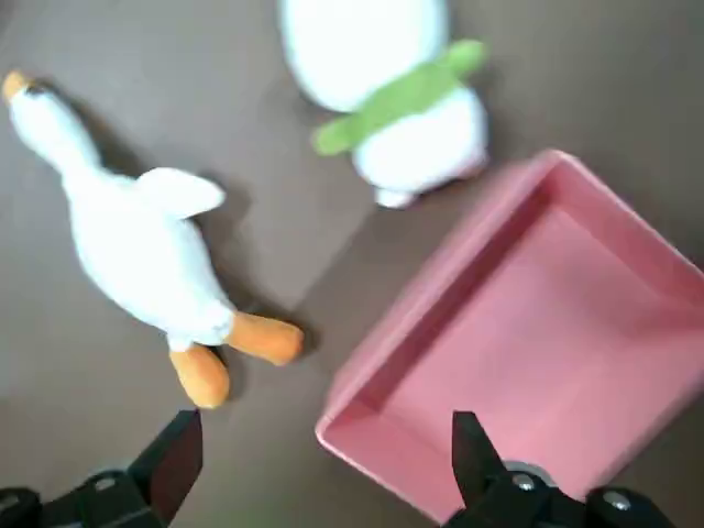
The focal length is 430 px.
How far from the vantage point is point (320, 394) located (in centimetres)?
47.2

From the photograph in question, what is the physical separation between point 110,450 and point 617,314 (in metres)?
0.58

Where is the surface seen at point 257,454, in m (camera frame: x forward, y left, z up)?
(0.487, 0.110, -0.217)

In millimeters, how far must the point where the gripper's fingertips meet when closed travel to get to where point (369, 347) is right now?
272

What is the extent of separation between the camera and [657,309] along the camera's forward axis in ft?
1.48

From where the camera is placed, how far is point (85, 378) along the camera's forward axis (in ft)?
1.53

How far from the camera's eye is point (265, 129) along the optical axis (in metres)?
0.42

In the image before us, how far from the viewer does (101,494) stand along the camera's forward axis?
92 millimetres

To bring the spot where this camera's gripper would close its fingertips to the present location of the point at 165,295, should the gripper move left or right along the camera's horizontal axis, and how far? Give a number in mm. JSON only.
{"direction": "left", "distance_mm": 157}

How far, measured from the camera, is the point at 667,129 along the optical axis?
419 mm

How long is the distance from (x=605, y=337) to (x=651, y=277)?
80 mm

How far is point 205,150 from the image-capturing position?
1.378ft

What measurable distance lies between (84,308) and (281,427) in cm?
24.8

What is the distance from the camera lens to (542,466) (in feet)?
1.51

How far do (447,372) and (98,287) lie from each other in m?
0.39

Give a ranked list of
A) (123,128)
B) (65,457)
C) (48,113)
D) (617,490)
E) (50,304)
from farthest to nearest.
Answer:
(65,457), (50,304), (123,128), (48,113), (617,490)

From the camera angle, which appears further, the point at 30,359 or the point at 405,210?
the point at 30,359

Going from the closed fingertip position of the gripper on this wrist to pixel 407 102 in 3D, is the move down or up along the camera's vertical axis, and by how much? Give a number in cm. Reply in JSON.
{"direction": "up", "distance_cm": 18.7}

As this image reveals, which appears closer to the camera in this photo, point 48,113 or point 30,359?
point 48,113

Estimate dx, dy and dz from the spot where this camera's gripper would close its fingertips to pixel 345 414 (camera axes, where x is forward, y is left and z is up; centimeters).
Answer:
(28.1, -0.1, -9.8)

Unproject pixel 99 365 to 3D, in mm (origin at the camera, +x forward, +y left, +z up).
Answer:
(464, 278, -110)

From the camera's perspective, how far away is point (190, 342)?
411 millimetres

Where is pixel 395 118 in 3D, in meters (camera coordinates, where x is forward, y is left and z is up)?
(0.350, -0.035, 0.122)

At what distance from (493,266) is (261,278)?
0.796 feet

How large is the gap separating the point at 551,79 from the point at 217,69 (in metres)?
0.32

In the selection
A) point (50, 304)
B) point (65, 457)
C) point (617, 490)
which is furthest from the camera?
point (65, 457)

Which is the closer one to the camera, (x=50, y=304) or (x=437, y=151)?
(x=437, y=151)
